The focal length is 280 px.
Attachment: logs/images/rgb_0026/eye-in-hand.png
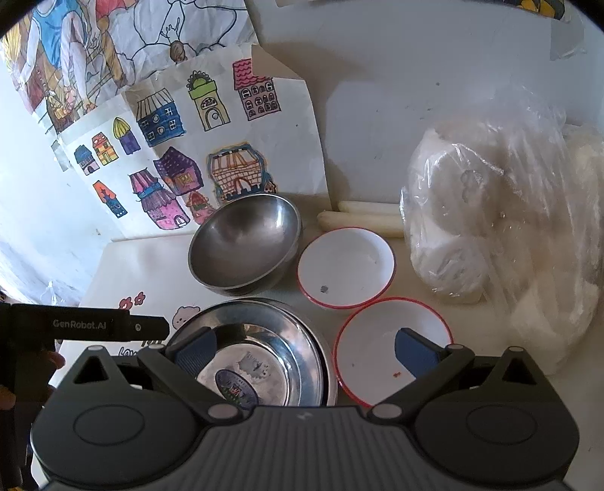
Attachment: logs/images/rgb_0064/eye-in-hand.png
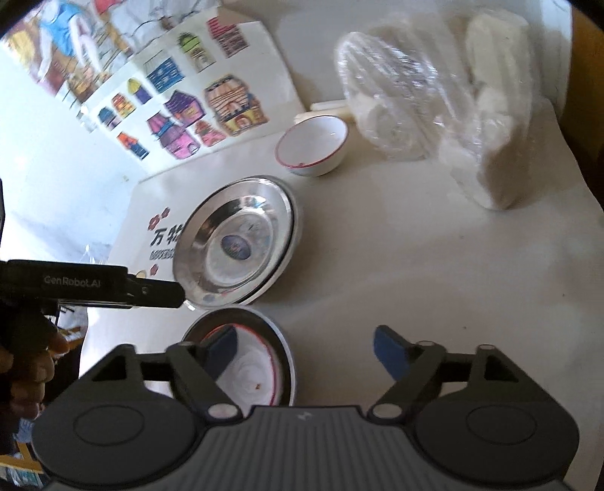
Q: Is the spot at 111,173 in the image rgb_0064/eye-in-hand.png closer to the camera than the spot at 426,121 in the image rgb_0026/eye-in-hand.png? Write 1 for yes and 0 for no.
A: 0
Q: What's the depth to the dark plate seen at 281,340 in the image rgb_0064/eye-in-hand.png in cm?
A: Approximately 18.9 cm.
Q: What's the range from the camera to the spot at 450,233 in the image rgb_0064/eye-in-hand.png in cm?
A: Approximately 22.7 cm.
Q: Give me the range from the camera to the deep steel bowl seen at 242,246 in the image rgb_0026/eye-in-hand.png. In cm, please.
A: Approximately 30.0 cm.
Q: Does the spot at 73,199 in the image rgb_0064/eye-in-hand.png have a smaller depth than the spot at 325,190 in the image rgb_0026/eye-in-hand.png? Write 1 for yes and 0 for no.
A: 0
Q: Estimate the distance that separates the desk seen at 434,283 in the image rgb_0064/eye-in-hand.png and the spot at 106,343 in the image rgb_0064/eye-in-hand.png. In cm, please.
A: Approximately 48.3 cm.
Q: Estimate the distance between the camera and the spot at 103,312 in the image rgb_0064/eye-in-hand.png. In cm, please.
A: Approximately 40.5 cm.
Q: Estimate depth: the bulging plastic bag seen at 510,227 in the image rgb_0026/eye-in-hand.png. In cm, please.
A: Approximately 15.0 cm.
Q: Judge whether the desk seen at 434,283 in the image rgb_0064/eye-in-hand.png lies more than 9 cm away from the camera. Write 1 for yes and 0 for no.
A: 1
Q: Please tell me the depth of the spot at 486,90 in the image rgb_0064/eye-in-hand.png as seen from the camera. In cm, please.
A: Approximately 15.0 cm.
